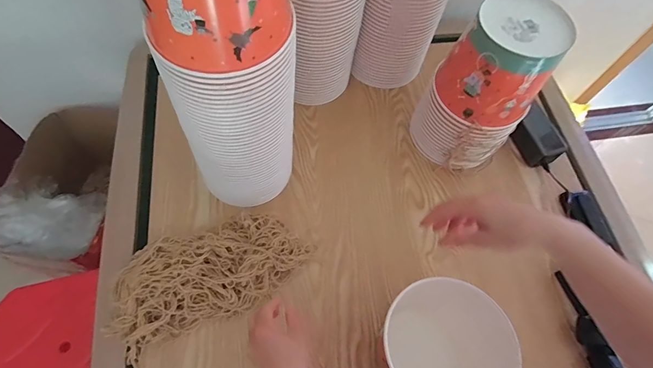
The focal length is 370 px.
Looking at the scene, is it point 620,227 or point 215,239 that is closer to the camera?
point 215,239

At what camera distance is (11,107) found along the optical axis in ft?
2.97

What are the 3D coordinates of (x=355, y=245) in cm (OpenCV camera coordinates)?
(4.9, 10.7, 64.7)

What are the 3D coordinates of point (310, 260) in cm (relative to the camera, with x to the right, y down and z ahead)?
(-2.8, 12.7, 62.1)

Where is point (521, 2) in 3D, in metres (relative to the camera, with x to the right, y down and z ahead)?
(0.269, -0.252, 0.551)

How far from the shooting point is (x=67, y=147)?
1.00 meters

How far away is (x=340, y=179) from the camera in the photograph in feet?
2.31

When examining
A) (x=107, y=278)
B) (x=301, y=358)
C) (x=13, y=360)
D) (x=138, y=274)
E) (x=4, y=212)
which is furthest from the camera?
(x=4, y=212)

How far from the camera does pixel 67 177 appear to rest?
1.01m

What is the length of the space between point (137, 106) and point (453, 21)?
755mm

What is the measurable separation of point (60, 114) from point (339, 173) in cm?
80.4

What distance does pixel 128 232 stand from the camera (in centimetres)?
62.7

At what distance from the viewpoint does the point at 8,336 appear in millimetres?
665

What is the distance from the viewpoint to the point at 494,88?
22.03 inches

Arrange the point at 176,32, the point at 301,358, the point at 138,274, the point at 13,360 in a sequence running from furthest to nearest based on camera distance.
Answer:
the point at 13,360 > the point at 138,274 > the point at 301,358 > the point at 176,32

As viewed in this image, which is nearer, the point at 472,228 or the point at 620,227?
the point at 472,228

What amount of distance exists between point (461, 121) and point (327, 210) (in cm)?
26.6

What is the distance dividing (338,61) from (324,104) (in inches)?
3.67

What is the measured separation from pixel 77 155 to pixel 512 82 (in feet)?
3.57

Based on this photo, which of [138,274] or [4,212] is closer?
[138,274]

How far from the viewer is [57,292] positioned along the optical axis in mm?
731

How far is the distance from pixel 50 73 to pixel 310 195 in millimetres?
737

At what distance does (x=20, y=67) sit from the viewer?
0.84 meters
